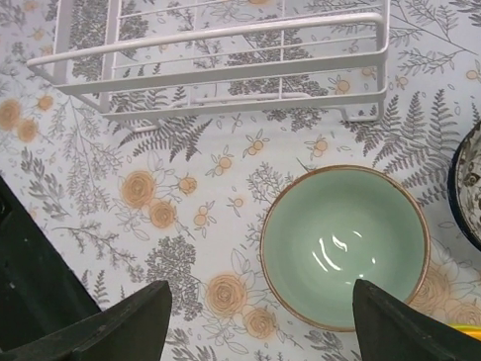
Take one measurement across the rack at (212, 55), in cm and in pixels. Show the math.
Physical size: about 25.4 cm
Edge pixels: (27, 64), (385, 64)
Apparent size = 385 - 27 = 358 px
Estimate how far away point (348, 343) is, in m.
0.33
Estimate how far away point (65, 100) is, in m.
0.45
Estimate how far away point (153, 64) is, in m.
0.42
